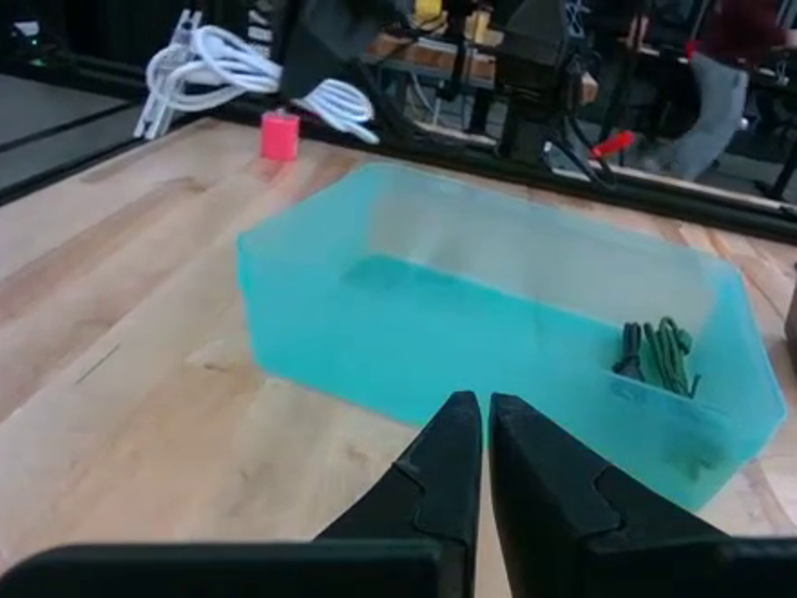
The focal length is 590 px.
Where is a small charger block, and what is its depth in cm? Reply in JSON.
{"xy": [279, 124], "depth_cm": 56.5}
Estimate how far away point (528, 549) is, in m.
0.080
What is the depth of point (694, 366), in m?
0.365
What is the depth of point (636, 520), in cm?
6.3
